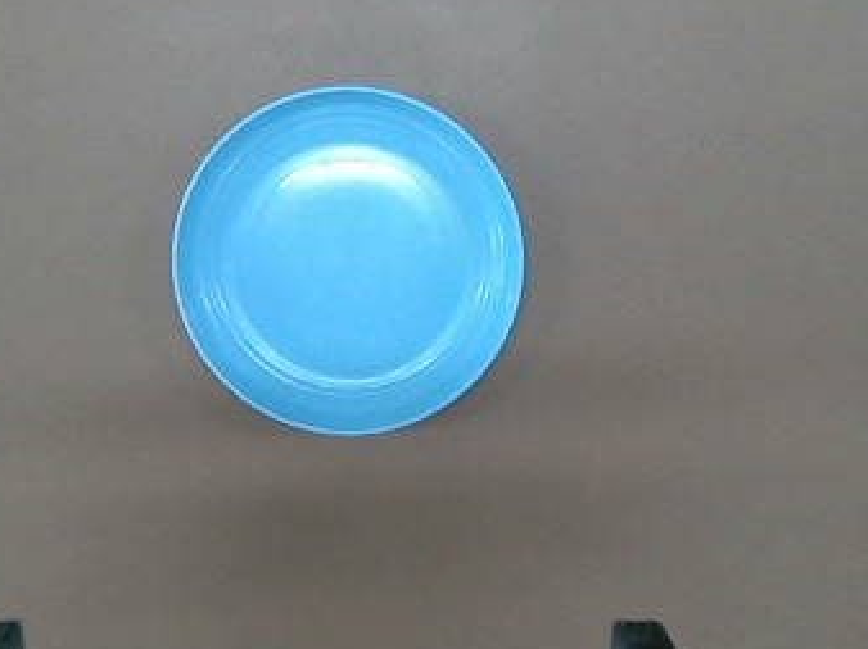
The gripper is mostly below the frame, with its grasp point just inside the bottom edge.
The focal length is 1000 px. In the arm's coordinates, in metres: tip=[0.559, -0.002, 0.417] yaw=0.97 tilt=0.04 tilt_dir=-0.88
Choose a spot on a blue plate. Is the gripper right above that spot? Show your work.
Blue plate: pixel (350, 237)
Where the gripper would land: (373, 284)
Gap right in the image ≈ -0.013 m
Gap up in the image ≈ 0.028 m
Image right, in the arm's axes = (cos(yaw), sin(yaw)) = (cos(0.97), sin(0.97)) = (0.565, 0.825)
Image up, in the arm's axes = (-sin(yaw), cos(yaw)) = (-0.825, 0.565)
Move = gap right · image right + gap up · image up = -0.013 · (0.565, 0.825) + 0.028 · (-0.825, 0.565) = (-0.030, 0.005) m
Goal = tip + move = (0.559, -0.002) + (-0.030, 0.005) = (0.529, 0.003) m
Length of the move = √((-0.030)² + 0.005²) = 0.030 m
Lined up (within 0.02 m)? 0.030 ≥ 0.02, so no
